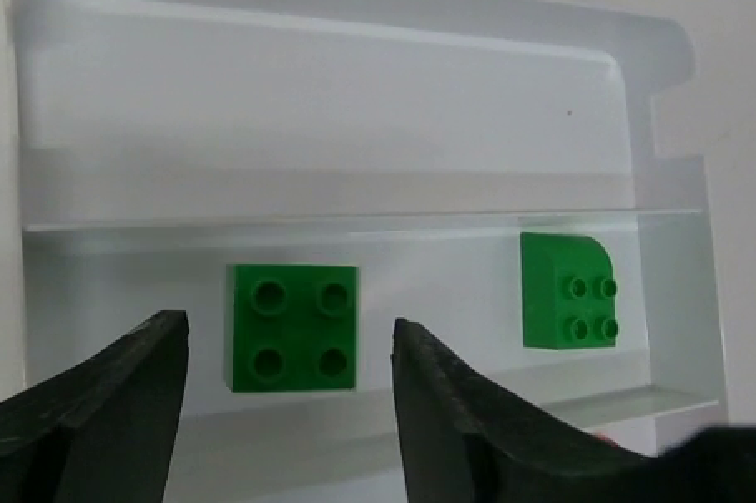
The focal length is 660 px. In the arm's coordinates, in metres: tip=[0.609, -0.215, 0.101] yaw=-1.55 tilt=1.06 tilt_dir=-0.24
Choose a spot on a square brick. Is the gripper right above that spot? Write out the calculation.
Square brick: at (293, 327)
Where the gripper would land: (200, 334)
Gap right in the picture ≈ 0.024 m
Gap up in the picture ≈ 0.003 m
Picture right, in the arm's axes = (cos(yaw), sin(yaw)) = (cos(-1.55), sin(-1.55)) = (0.021, -1.000)
Picture up, in the arm's axes = (-sin(yaw), cos(yaw)) = (1.000, 0.021)
Move = gap right · picture right + gap up · picture up = 0.024 · (0.021, -1.000) + 0.003 · (1.000, 0.021) = (0.004, -0.024) m
Goal = tip + move = (0.609, -0.215) + (0.004, -0.024) = (0.613, -0.239) m
Distance to move = √(0.004² + (-0.024)²) = 0.024 m
Lined up (within 0.02 m)? 0.024 ≥ 0.02, so no
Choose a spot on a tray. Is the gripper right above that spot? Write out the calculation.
Tray: at (344, 40)
Where the gripper would land: (200, 334)
Gap right in the picture ≈ 0.050 m
Gap up in the picture ≈ 0.110 m
Picture right, in the arm's axes = (cos(yaw), sin(yaw)) = (cos(-1.55), sin(-1.55)) = (0.021, -1.000)
Picture up, in the arm's axes = (-sin(yaw), cos(yaw)) = (1.000, 0.021)
Move = gap right · picture right + gap up · picture up = 0.050 · (0.021, -1.000) + 0.110 · (1.000, 0.021) = (0.111, -0.048) m
Goal = tip + move = (0.609, -0.215) + (0.111, -0.048) = (0.720, -0.263) m
Distance to move = √(0.111² + (-0.048)²) = 0.121 m
Lined up (within 0.02 m)? 0.121 ≥ 0.02, so no
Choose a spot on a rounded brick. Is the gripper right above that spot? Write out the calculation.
Rounded brick: at (570, 291)
Where the gripper would land: (200, 334)
Gap right in the picture ≈ 0.138 m
Gap up in the picture ≈ 0.018 m
Picture right, in the arm's axes = (cos(yaw), sin(yaw)) = (cos(-1.55), sin(-1.55)) = (0.021, -1.000)
Picture up, in the arm's axes = (-sin(yaw), cos(yaw)) = (1.000, 0.021)
Move = gap right · picture right + gap up · picture up = 0.138 · (0.021, -1.000) + 0.018 · (1.000, 0.021) = (0.021, -0.138) m
Goal = tip + move = (0.609, -0.215) + (0.021, -0.138) = (0.630, -0.353) m
Distance to move = √(0.021² + (-0.138)²) = 0.140 m
Lined up (within 0.02 m)? 0.140 ≥ 0.02, so no
